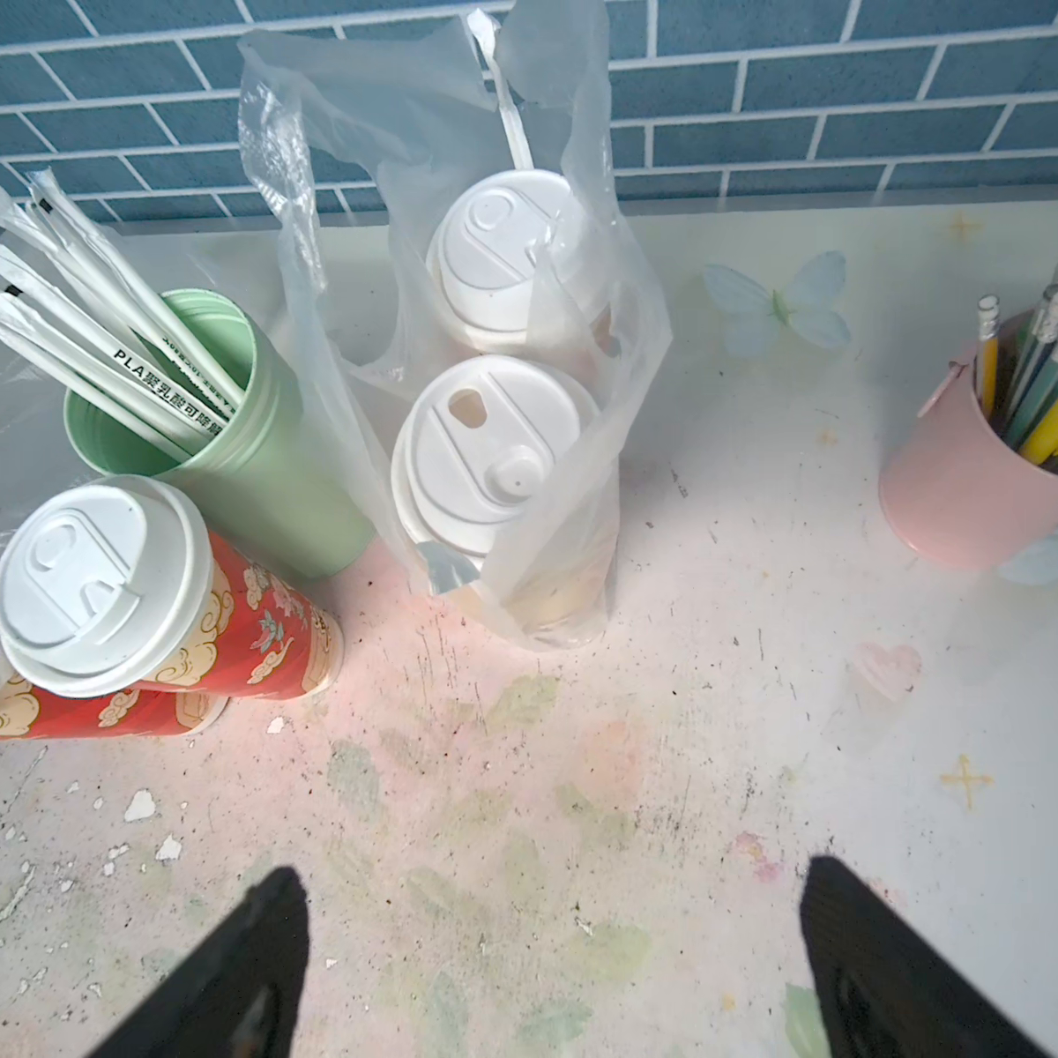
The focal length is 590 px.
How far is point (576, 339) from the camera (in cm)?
25.4
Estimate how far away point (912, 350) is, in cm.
42.7
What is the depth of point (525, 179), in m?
0.266
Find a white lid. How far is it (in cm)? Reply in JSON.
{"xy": [100, 585], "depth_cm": 24.1}
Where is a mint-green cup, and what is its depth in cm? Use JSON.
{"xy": [276, 509], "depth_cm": 34.4}
